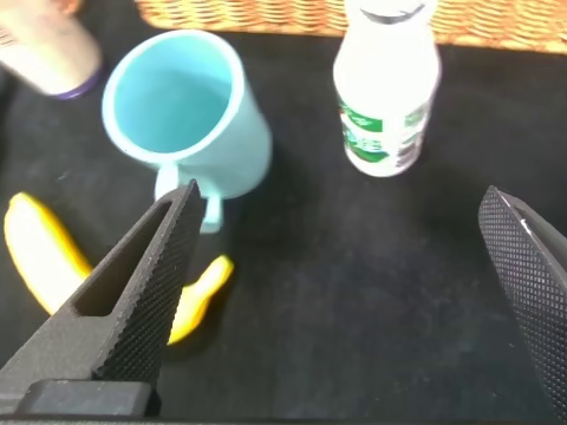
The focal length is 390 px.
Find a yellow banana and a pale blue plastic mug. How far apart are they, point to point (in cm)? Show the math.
Yellow banana: at (52, 266), depth ≈ 26.2 cm
Pale blue plastic mug: at (184, 119), depth ≈ 26.4 cm
Gap across the image ≈ 13.6 cm
Depth gap = 26.4 - 26.2 = 0.2 cm
Straight-line distance = √(gap across the image² + depth gap²) = √(13.6² + 0.2²) = 13.6 cm
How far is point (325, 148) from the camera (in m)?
0.282
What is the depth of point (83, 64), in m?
0.317
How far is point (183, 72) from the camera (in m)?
0.236
